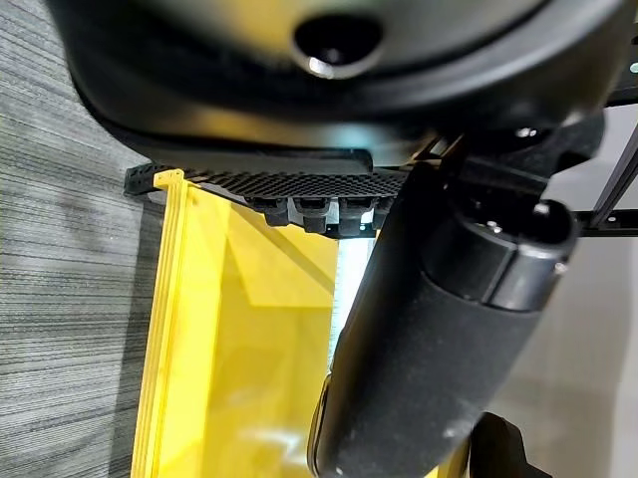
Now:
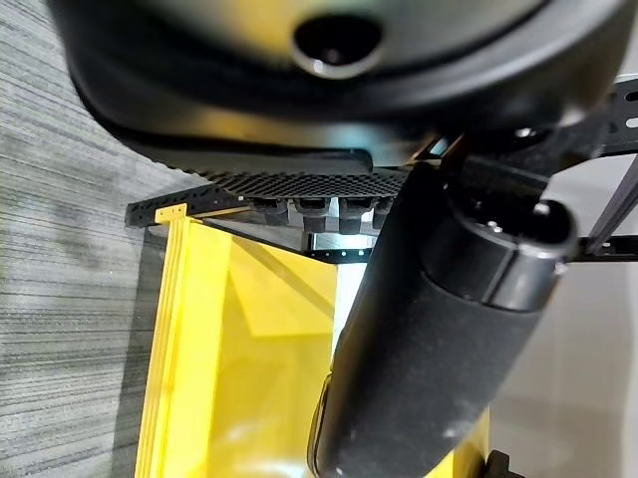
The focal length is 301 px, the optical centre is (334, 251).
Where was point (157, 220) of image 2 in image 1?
[155, 185]
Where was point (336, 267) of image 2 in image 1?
[337, 242]
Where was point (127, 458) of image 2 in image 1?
[129, 420]
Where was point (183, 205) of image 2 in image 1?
[182, 170]
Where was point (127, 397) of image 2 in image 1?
[128, 362]
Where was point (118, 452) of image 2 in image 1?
[120, 414]
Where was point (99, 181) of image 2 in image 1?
[97, 145]
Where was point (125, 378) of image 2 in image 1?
[126, 343]
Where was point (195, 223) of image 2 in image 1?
[193, 187]
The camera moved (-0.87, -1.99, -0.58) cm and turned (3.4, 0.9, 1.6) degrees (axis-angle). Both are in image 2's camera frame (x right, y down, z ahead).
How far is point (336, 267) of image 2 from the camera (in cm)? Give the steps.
Same point in image 1: (337, 242)
Lens distortion: small
Corrected for the turn = (337, 242) rotated by (-3.4, -0.9, -1.6) degrees = (332, 260)
Parallax in y = 260 - 267 = -7 px, too small to triangulate
Estimated depth ≈ 81.7 cm
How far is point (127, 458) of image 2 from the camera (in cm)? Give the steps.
Same point in image 1: (129, 420)
Lens distortion: small
Corrected for the turn = (129, 420) rotated by (-3.4, -0.9, -1.6) degrees = (119, 453)
Parallax in x = 119 - 127 = -8 px, too small to triangulate
Estimated depth ≈ 62.7 cm
